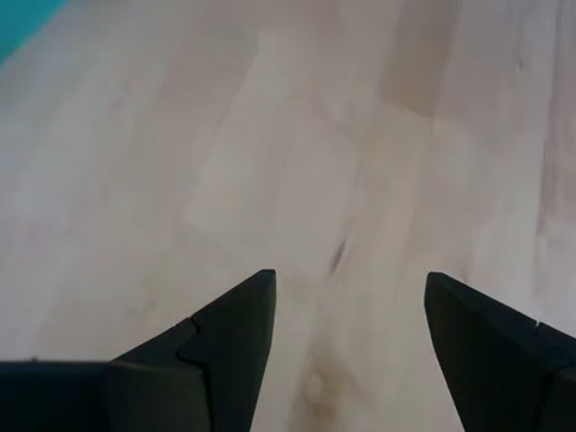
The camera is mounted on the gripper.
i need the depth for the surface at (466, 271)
about 10.0 in

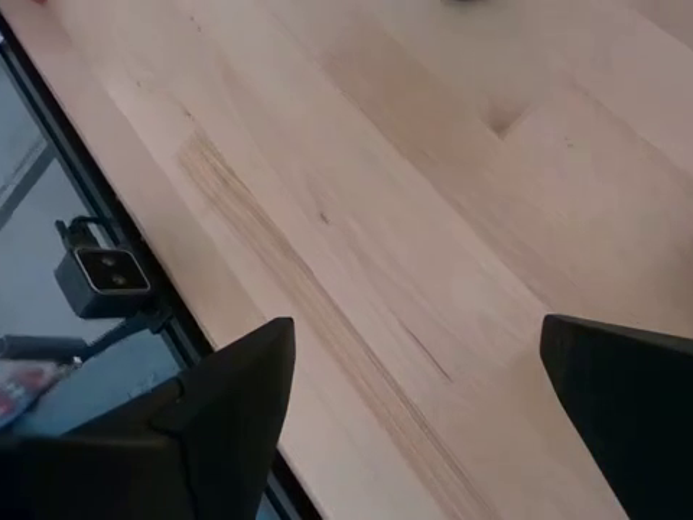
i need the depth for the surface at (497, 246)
about 10.2 in

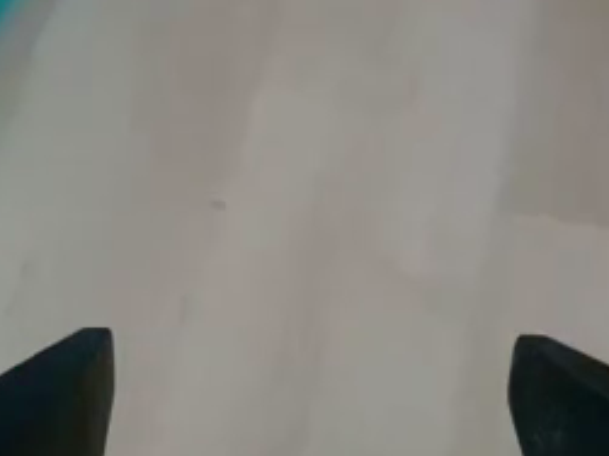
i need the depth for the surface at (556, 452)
about 3.7 in

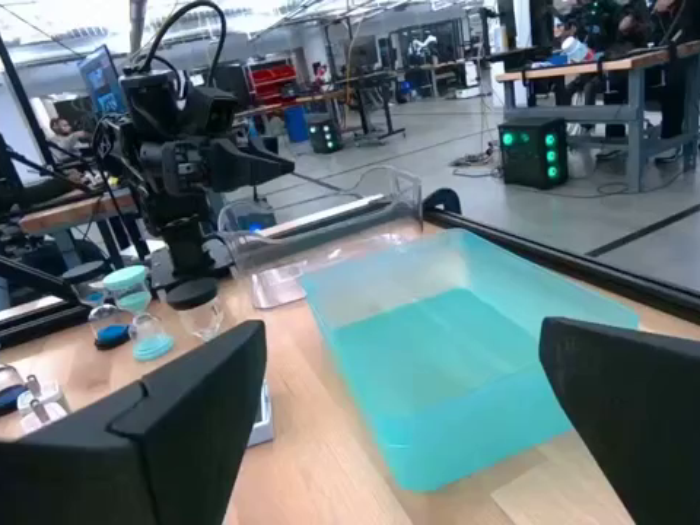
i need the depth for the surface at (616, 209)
about 113.3 in

